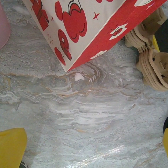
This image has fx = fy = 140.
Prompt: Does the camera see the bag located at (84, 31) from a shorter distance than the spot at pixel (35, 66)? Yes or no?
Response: Yes.

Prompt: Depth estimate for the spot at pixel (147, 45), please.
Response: 11.3 inches.

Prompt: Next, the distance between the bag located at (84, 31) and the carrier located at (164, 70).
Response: 10.6 inches.

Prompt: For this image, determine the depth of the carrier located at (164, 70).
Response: 13.1 inches.

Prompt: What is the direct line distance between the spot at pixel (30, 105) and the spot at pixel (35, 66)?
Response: 3.1 inches.

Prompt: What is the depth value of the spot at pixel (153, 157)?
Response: 12.6 inches.

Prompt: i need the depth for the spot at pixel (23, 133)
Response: 3.7 inches.

